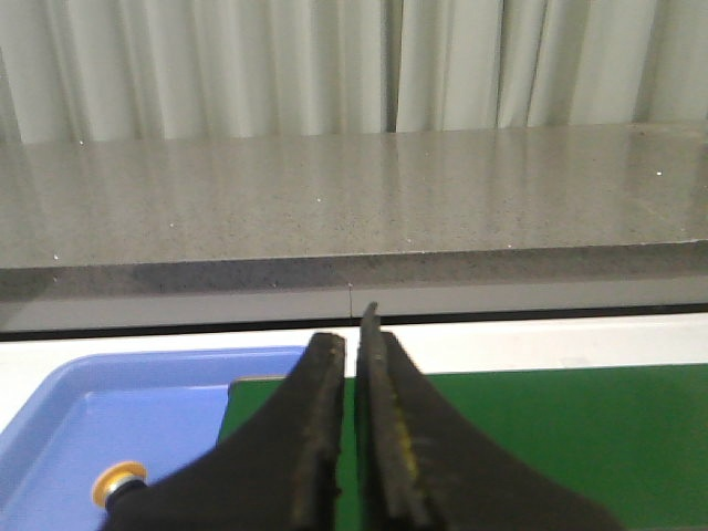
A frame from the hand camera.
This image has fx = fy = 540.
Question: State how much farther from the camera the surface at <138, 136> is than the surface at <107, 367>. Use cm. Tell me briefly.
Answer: It's 66.8 centimetres deeper.

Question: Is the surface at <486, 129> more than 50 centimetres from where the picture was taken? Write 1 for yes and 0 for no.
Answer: 1

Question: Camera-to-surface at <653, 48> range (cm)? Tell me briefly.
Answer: Close to 112.9 centimetres.

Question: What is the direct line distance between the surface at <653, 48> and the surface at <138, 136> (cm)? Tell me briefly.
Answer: It's about 110.6 centimetres.

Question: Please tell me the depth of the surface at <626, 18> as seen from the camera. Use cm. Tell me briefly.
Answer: 110.2 centimetres, roughly.

